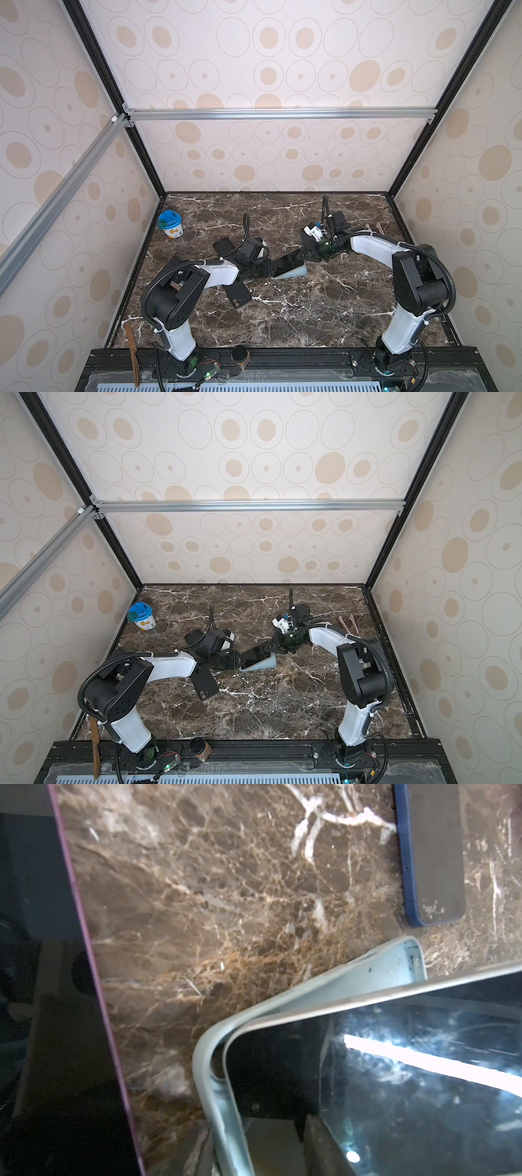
Can you tell how far the blue phone at (x=429, y=832) is from the camera, in m? Leave out the unit. 0.175
Give the lateral move that would center the gripper on the blue phone at (x=429, y=832). Answer in m. Leave out the unit. Use signs: + is right. 0.112
